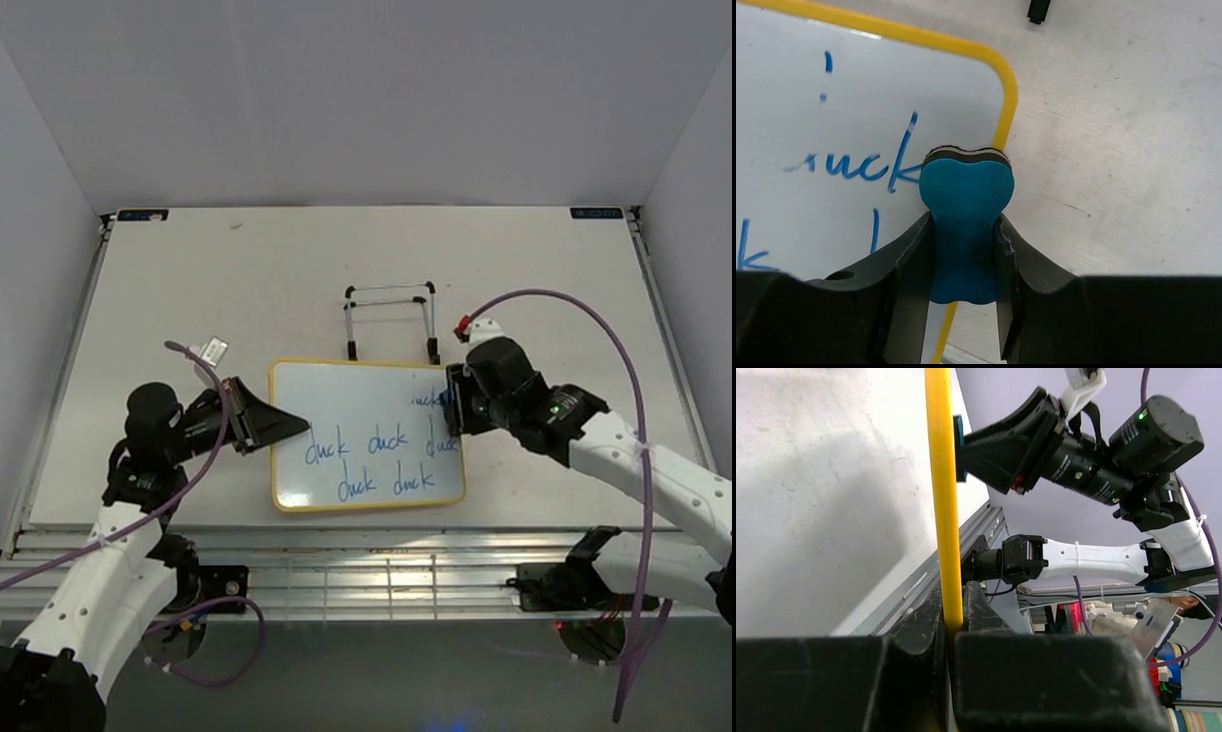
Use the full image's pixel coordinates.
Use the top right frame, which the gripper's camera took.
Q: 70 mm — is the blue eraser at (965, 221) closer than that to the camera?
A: No
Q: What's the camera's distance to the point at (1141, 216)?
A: 23.8 cm
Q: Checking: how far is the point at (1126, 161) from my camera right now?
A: 23.5 cm
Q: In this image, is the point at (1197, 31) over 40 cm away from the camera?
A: No
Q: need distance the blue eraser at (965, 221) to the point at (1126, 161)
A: 16.2 cm
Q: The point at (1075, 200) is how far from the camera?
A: 24.4 cm
